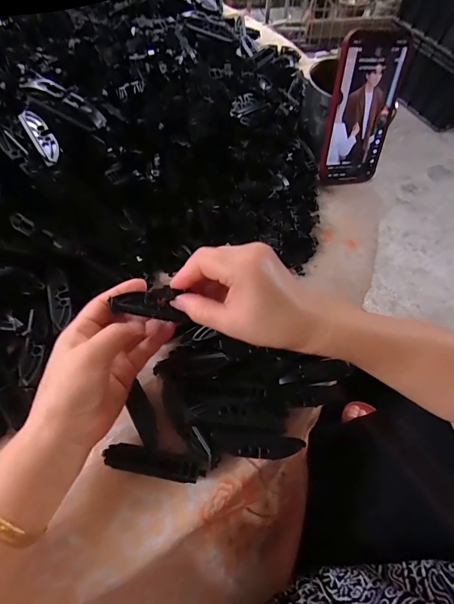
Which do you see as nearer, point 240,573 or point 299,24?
point 240,573

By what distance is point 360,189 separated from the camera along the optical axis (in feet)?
1.460

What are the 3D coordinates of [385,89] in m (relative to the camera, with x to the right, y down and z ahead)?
(0.177, -0.237, 0.376)

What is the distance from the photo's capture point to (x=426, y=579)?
274 mm

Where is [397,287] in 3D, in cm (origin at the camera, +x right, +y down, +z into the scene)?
(62.6, -5.2, 123.9)

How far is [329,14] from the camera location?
1.599 metres

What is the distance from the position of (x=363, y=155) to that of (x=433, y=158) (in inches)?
50.48

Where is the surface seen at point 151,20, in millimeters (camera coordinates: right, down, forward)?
(-86, -318, 381)

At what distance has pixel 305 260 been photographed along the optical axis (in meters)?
0.390

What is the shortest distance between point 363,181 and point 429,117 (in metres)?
1.284

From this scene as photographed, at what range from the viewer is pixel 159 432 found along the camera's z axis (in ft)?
0.946

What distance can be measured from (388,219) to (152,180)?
4.022 ft

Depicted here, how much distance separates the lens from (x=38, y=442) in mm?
214

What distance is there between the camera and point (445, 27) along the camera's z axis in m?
1.160

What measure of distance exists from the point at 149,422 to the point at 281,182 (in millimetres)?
301

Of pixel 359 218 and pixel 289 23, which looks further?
pixel 289 23

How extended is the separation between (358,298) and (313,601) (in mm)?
275

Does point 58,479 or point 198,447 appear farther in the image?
point 198,447

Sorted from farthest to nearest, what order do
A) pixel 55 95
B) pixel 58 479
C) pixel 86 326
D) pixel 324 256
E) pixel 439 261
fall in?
pixel 439 261
pixel 324 256
pixel 55 95
pixel 86 326
pixel 58 479

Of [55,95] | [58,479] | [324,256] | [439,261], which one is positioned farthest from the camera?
[439,261]

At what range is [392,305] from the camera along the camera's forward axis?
1.215 meters

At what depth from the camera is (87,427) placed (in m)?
0.234

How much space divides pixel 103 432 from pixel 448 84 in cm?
164.3
